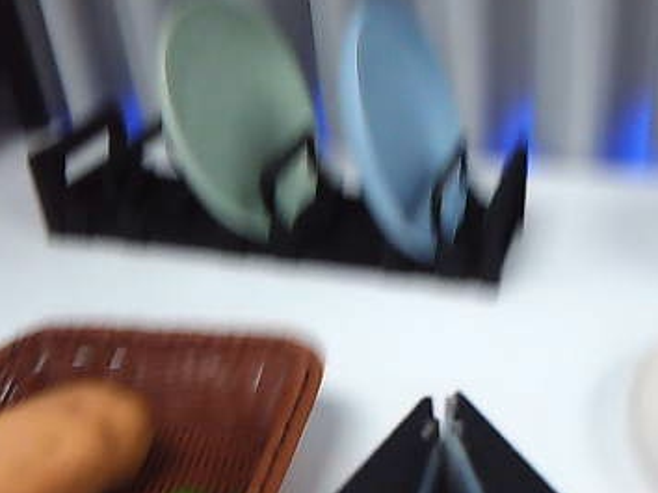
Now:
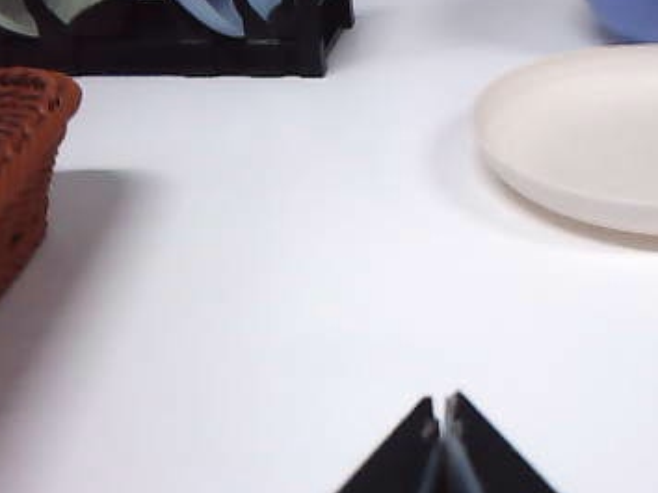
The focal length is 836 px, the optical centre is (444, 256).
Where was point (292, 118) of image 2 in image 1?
[471, 342]
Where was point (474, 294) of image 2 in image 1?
out of view
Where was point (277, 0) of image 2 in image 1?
[462, 209]
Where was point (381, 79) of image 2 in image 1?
[548, 301]
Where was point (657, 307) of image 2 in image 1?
out of view
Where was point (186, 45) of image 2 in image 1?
[387, 254]
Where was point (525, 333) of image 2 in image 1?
out of view
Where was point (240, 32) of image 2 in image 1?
[432, 249]
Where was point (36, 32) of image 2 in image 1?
[267, 228]
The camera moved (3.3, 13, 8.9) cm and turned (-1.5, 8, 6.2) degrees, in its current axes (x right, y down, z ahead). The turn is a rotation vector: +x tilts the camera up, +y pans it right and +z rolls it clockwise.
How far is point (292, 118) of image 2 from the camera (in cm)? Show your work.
In image 1: (471, 342)
Lens distortion: small
With the camera's turn undone = (471, 342) rotated by (1.5, -8, -6.2) degrees = (362, 323)
Shift in y = 323 − 118 = 205 px
Pixels from centre = 323 − 256 = 67 px
Depth = (focal length × move down − pixels from centre × move ahead) ÷ shift = (836 × 13 − 67 × 8.9) ÷ 205 = (10868 − 596.3) ÷ 205 = 10271.7 ÷ 205 = 50.1 cm
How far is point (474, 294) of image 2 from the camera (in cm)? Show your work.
In image 1: out of view, so can't triangulate
Depth ≈ 34.1 cm
